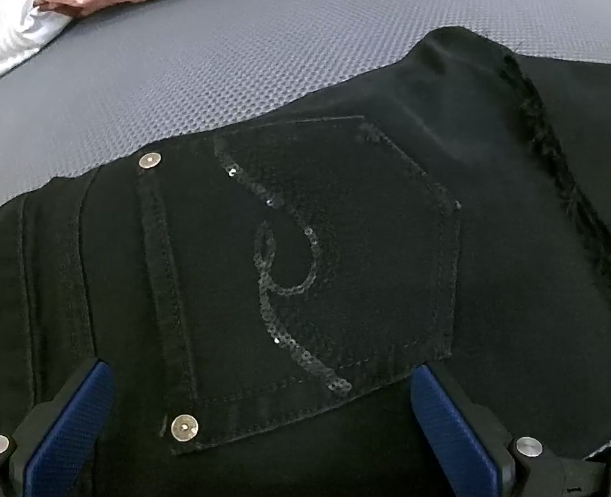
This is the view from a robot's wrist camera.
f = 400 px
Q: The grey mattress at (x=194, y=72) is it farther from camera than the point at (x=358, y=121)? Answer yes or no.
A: yes
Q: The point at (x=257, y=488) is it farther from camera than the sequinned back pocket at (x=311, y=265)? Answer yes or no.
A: no
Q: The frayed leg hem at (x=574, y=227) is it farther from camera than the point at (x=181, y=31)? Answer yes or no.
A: no
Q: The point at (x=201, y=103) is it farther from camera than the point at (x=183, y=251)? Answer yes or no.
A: yes
